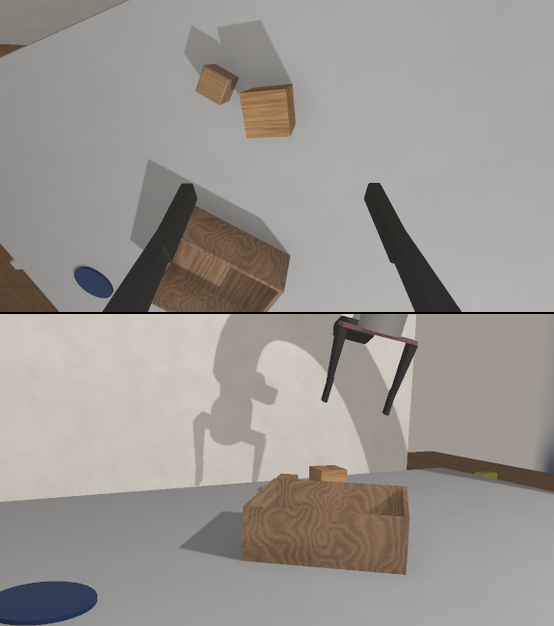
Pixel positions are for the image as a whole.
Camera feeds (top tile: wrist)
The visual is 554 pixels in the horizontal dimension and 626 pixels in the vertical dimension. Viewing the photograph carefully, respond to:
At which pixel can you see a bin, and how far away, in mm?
(218,280), 402 mm

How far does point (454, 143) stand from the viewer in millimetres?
239

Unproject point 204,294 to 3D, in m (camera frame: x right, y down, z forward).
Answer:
(-0.132, 0.253, 0.411)

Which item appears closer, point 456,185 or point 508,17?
point 508,17

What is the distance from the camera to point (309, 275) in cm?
35.8

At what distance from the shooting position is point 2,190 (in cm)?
42.6

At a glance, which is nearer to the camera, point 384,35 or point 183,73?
point 384,35

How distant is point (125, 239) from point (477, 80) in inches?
21.98

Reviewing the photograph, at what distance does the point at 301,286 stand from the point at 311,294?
0.075 feet

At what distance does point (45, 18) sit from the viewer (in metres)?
0.501

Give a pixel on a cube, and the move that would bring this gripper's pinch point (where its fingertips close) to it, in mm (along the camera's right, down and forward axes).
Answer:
(268, 111), offset (-10, -64, 85)

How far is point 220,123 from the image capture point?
283mm

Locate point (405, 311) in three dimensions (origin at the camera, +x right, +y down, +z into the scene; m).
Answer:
(0.199, 0.241, 0.348)

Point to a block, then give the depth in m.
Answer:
(217,83), 0.233 m

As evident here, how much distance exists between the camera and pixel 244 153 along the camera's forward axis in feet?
0.962

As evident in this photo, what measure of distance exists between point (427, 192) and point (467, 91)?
117 millimetres

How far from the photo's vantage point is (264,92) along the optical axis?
0.211 m

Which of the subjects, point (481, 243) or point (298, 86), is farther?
point (481, 243)

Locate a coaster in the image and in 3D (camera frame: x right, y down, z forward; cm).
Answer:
(93, 281), at (-39.6, 27.2, 48.5)

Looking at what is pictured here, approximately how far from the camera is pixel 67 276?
1.658 ft

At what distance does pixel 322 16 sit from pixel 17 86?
1.420 feet
